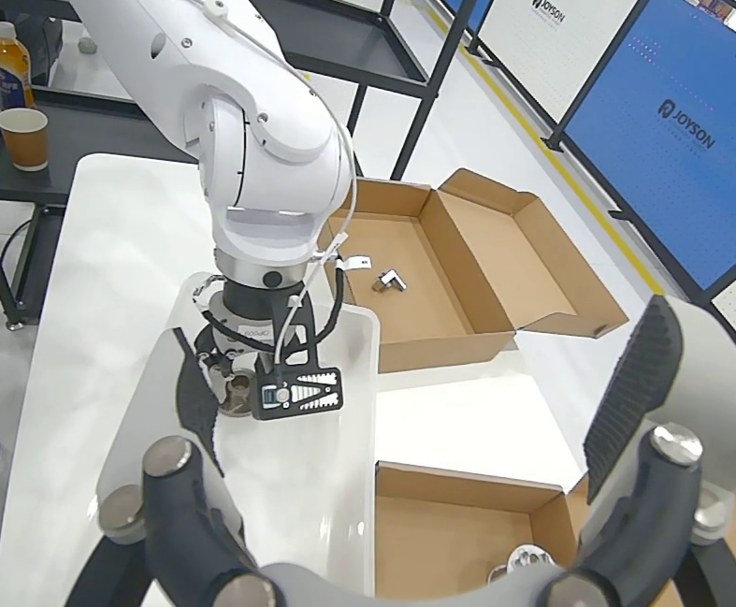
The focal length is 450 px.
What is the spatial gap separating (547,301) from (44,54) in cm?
193.9

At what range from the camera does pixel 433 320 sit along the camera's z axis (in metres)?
0.61

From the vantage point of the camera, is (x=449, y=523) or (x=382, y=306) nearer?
(x=449, y=523)

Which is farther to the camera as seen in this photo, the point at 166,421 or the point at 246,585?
the point at 166,421

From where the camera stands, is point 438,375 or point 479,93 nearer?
point 438,375

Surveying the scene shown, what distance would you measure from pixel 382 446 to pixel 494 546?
150 mm

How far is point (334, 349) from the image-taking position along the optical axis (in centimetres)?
50.6

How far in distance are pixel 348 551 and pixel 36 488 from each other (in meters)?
0.25

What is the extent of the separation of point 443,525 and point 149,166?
1.908 feet

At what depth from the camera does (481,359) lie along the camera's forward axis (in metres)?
0.59

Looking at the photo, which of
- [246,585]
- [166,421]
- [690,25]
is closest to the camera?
[246,585]

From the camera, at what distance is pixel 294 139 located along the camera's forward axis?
0.29 metres

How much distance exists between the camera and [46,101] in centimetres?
93.0

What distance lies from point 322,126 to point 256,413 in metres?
0.21

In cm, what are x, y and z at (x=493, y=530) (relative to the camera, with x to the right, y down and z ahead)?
(12.8, 23.6, 45.4)

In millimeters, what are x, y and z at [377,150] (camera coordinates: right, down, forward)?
(34, -604, 1771)

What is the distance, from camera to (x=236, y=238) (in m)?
0.34

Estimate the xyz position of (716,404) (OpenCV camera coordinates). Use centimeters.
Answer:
(6.1, 1.9, 7.0)

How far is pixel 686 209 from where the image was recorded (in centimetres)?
165.0

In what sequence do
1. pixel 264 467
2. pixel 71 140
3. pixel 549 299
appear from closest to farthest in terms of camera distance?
1. pixel 264 467
2. pixel 549 299
3. pixel 71 140

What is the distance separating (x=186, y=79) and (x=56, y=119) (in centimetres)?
82.2

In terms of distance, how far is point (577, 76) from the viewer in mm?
2039

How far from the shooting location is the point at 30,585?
343 millimetres
